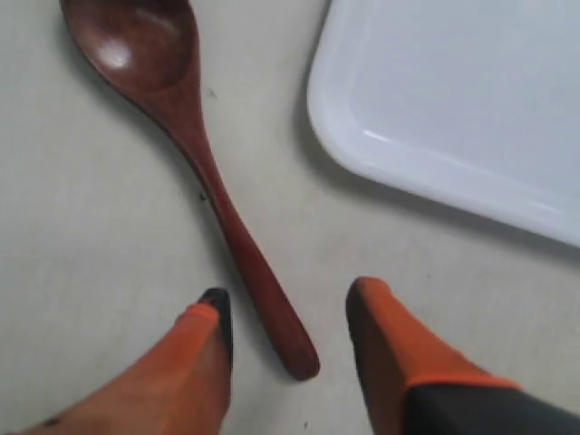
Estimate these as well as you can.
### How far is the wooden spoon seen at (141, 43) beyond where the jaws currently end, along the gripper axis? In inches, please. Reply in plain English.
Looking down the gripper's axis, the fingertips are behind the wooden spoon seen at (141, 43) by 2.6 inches.

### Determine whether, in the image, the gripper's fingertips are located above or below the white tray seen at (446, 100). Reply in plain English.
The gripper's fingertips appear below the white tray seen at (446, 100) in the image.

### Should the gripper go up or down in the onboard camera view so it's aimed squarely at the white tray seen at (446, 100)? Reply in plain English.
To be aimed dead at the white tray seen at (446, 100), I should move in my camera view up.

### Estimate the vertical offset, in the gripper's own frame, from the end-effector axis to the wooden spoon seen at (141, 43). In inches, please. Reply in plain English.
Viewed through the wrist-mounted camera, the wooden spoon seen at (141, 43) is displaced vertically from the gripper's boresight by 2.7 inches up.

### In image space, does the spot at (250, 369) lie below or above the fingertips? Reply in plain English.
The spot at (250, 369) appears below the fingertips in the frame.

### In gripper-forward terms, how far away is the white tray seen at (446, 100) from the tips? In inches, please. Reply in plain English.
Along the tool axis, the white tray seen at (446, 100) sits beyond the tool tip by 3.4 inches.

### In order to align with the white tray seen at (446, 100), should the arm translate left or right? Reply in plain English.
Relative to the end effector, the white tray seen at (446, 100) falls on the right.

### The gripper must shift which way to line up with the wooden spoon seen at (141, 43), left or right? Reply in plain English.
To grasp the wooden spoon seen at (141, 43), the jaws have to slide left.

